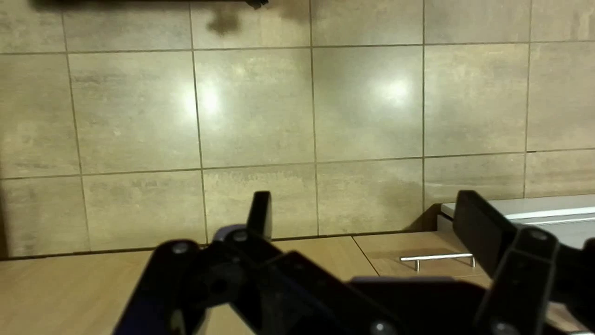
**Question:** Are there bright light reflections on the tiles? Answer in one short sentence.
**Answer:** Yes, the tiles show bright reflections of light.

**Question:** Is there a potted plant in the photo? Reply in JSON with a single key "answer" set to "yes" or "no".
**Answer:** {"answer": "no"}

**Question:** Can you tell how far the spot at x=440, y=204 is from the camera? Reply in plain English.
**Answer:** Roughly 113.4 cm.

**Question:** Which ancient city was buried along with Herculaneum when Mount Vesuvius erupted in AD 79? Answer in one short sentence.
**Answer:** Pompeii was buried by that eruption.

**Question:** depth of the tiled floor near x=261, y=139
Reply in plain English.
**Answer:** About 105.5 cm from the camera.

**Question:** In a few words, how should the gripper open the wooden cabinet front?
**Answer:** Grip its handle and pull gently.

**Question:** Taking 200 cm as the threshold, is the spot at x=359, y=214 beyond it from the camera?
**Answer:** no

